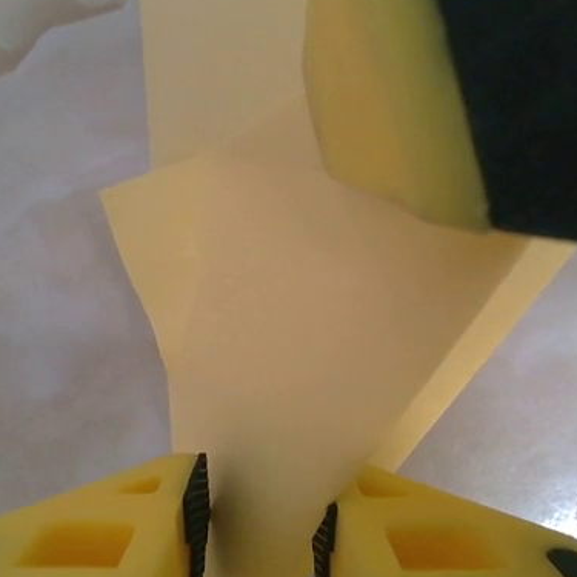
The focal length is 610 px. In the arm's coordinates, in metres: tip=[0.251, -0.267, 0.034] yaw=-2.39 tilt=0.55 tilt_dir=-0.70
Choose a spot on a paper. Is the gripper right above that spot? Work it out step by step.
Paper: pixel (283, 322)
Where the gripper would land: (261, 485)
Error right in the image ≈ 0.003 m
Error up in the image ≈ 0.025 m
Image right, in the arm's axes = (cos(yaw), sin(yaw)) = (cos(-2.39), sin(-2.39)) = (-0.731, -0.683)
Image up, in the arm's axes = (-sin(yaw), cos(yaw)) = (0.683, -0.731)
Move = error right · image right + error up · image up = 0.003 · (-0.731, -0.683) + 0.025 · (0.683, -0.731) = (0.015, -0.020) m
Target = tip + move = (0.251, -0.267) + (0.015, -0.020) = (0.266, -0.287) m
Length of the move = √(0.015² + (-0.020)²) = 0.025 m
Lined up (within 0.02 m)? 0.025 ≥ 0.02, so no
